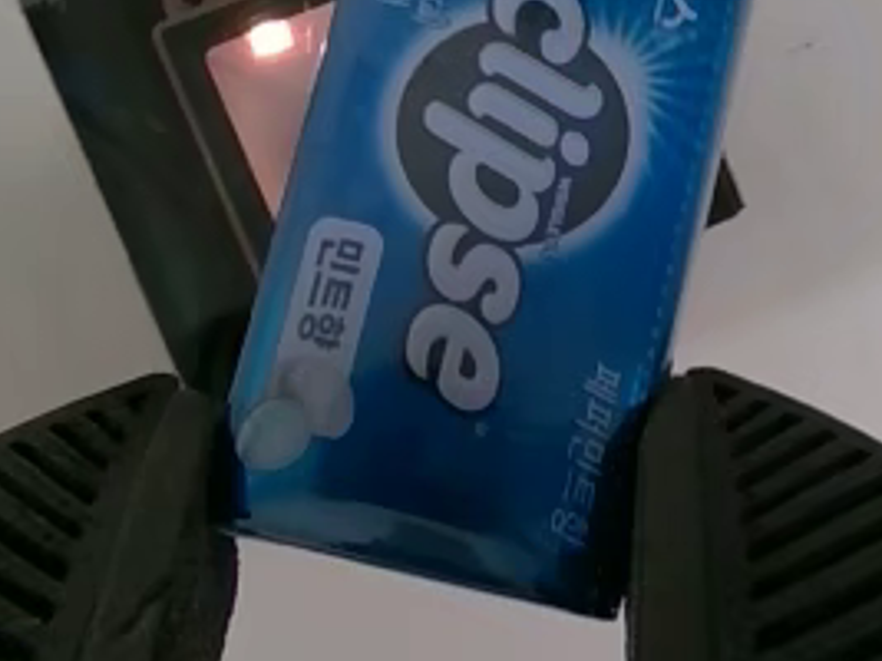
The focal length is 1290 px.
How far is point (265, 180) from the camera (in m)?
0.149
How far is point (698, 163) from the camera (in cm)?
11.8
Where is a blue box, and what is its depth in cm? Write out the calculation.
Position in the image: (454, 365)
Edge pixels: (305, 135), (697, 227)
Size in pixels = √((697 − 305)² + (227 − 135)²) = 403 px
True size ≈ 3.7 cm
Depth = focal length × true size ÷ size in pixels = 1290 × 3.7 ÷ 403 = 11.8 cm
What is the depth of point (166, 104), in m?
0.148
